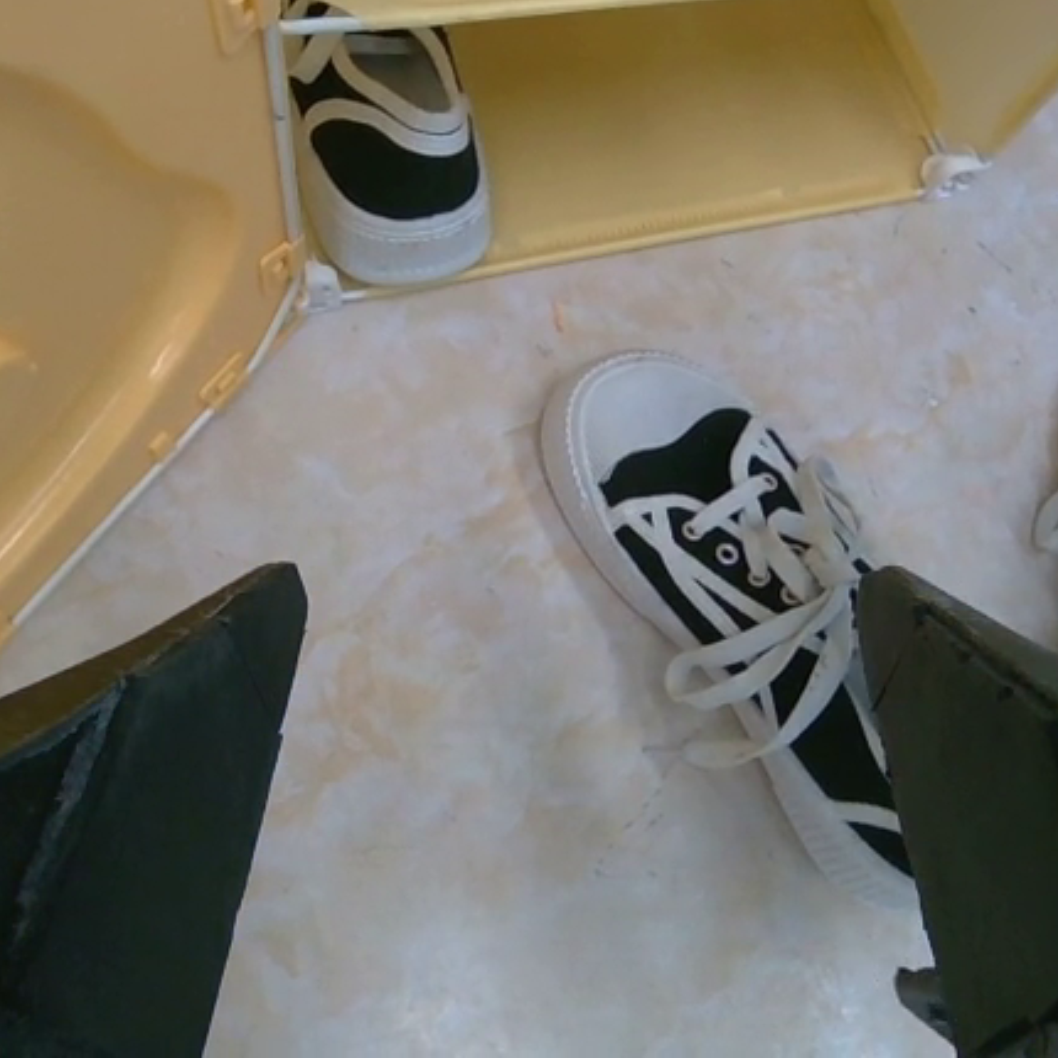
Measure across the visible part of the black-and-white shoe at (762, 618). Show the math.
Real size: about 24.5 cm
Edges: (627, 353), (909, 905)
Size in the image = sqrt((909 - 627)^2 + (905 - 353)^2) = 620 px
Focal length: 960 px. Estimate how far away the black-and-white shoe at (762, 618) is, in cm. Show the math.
Distance from the camera = focal length * real size / size in the image = 960 * 24.5 / 620 = 37.9 cm
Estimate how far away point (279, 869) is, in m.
0.337
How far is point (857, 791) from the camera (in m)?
0.332
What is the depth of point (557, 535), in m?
0.402
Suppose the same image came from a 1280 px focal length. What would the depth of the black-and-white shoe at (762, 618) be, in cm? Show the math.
Distance from the camera = focal length * real size / size in the image = 1280 * 24.5 / 620 = 50.6 cm
